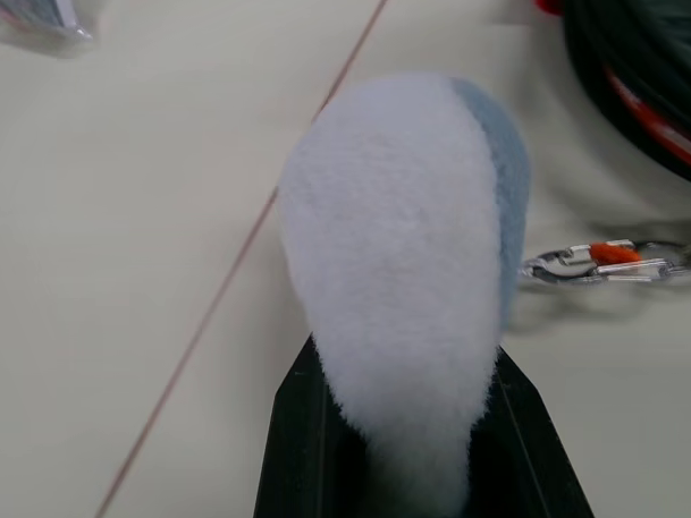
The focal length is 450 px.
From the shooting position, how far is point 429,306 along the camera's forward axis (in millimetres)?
61

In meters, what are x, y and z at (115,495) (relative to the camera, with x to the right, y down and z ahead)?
(-0.064, 0.066, 0.123)

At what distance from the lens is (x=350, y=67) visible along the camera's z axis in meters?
0.158

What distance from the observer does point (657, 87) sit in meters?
0.104

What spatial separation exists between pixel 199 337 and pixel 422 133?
0.317ft

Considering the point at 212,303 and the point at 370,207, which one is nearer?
the point at 370,207

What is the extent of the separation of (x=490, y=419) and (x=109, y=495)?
0.377 ft

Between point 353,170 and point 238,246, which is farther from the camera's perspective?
point 238,246

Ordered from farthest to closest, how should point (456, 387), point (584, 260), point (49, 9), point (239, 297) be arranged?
1. point (49, 9)
2. point (239, 297)
3. point (584, 260)
4. point (456, 387)

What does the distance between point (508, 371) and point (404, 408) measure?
0.019 m

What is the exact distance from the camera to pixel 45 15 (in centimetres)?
22.0

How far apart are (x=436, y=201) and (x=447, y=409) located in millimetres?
29

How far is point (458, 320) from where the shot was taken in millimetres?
61

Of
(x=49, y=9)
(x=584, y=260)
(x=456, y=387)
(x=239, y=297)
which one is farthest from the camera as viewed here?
(x=49, y=9)

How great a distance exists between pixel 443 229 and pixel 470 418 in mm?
26

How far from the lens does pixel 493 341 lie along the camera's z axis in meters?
0.064

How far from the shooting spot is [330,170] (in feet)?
0.238

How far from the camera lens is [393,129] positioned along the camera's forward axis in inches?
2.80

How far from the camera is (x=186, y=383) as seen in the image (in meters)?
0.130

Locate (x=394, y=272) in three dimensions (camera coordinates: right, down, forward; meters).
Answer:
(0.007, 0.002, 0.062)

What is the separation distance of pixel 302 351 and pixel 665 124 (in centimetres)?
10.3

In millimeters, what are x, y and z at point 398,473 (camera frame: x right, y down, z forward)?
(7, 30, 62)

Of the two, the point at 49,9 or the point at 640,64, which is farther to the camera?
the point at 49,9
